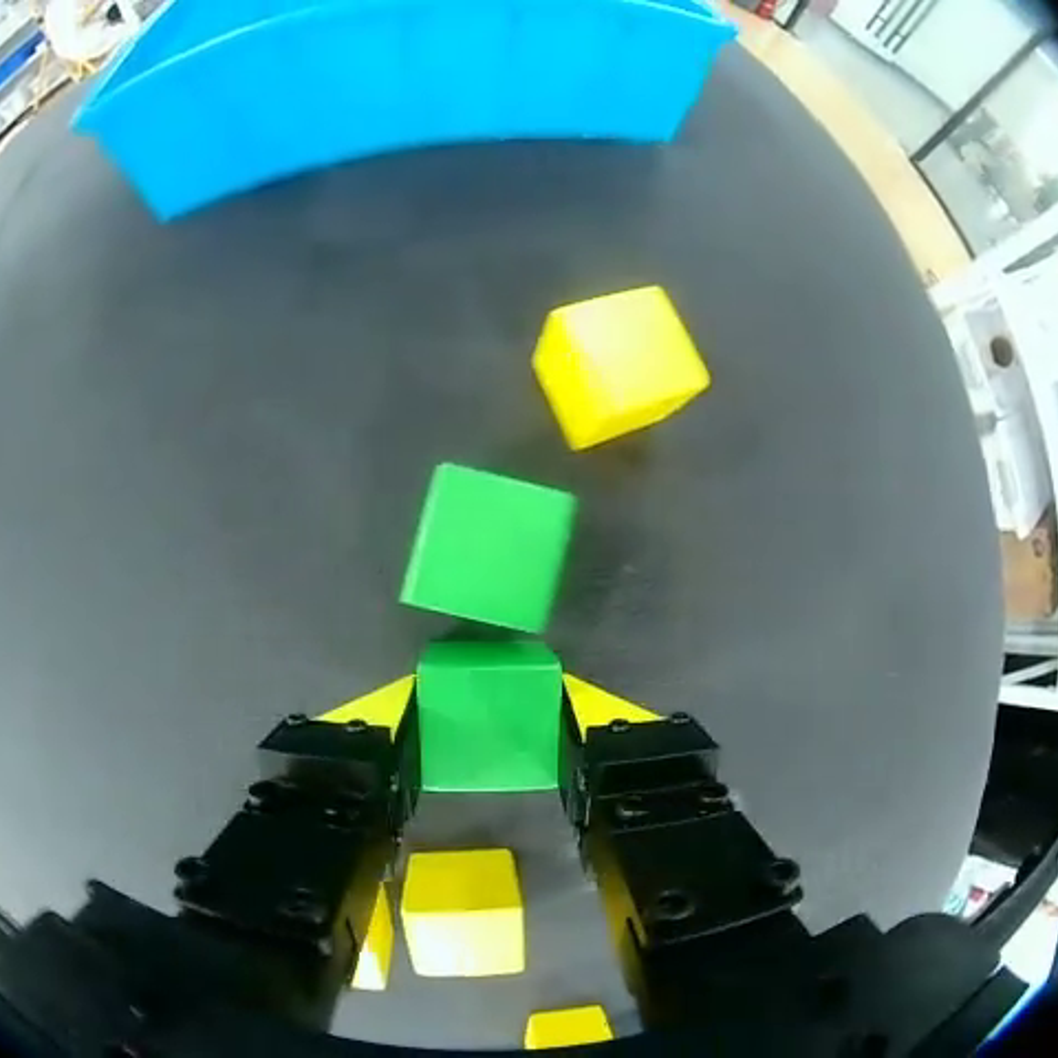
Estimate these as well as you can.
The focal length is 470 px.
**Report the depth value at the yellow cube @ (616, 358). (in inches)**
3.8 in.

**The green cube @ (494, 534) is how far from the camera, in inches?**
Maybe 3.6 in.

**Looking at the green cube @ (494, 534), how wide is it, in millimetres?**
29 mm

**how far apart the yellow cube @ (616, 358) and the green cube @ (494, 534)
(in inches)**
Straight line: 1.9 in.

